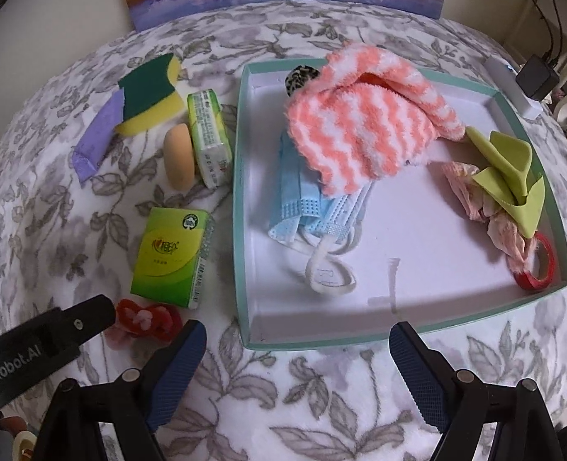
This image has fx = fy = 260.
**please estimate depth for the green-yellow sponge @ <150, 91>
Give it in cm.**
About 20.1 cm.

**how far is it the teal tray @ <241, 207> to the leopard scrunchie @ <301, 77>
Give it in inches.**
About 3.9 in.

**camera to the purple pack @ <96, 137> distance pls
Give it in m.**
About 0.180 m.

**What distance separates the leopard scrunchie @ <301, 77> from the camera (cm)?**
About 15.2 cm.

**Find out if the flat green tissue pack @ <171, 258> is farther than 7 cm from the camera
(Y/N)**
Y.

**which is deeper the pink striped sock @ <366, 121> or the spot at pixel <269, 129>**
The spot at pixel <269, 129>.

